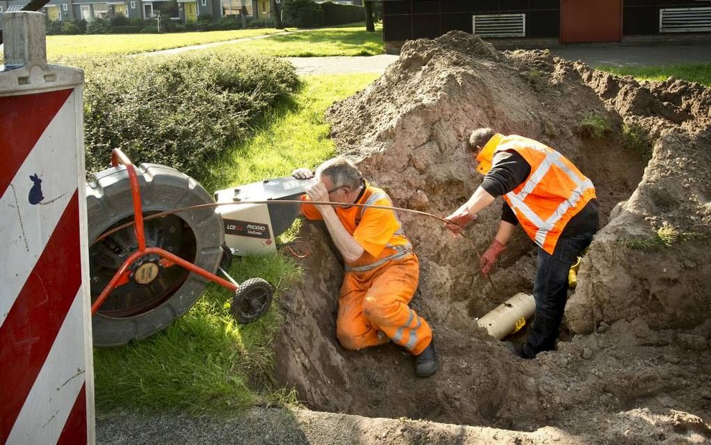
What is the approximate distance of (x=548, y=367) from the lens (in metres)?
5.55

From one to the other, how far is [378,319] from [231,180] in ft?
8.11

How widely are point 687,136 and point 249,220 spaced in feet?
16.8

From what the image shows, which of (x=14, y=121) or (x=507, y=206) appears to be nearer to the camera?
(x=14, y=121)

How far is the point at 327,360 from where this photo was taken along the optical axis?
4.99m

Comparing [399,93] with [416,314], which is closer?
[416,314]

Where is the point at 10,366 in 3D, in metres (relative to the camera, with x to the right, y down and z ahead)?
(-1.20, 0.50, 2.32)

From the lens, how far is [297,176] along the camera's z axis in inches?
217

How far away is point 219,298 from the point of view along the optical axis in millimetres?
4867

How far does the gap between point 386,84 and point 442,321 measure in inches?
155

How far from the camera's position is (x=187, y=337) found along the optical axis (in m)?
4.44

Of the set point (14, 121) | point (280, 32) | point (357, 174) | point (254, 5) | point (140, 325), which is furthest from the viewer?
point (254, 5)

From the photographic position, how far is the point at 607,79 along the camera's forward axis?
891 centimetres

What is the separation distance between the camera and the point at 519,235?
7.77 meters

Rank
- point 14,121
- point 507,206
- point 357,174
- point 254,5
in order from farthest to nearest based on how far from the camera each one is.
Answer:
point 254,5, point 507,206, point 357,174, point 14,121

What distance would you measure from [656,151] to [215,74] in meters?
5.85

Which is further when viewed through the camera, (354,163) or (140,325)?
(354,163)

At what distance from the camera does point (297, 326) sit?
495cm

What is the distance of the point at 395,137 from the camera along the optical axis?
728 cm

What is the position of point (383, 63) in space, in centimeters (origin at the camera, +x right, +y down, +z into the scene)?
(65, -375, 1581)

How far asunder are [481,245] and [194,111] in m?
3.61

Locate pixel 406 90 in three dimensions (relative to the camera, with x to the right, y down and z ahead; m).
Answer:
(0.63, -1.64, 8.30)

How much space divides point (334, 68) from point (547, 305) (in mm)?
9816
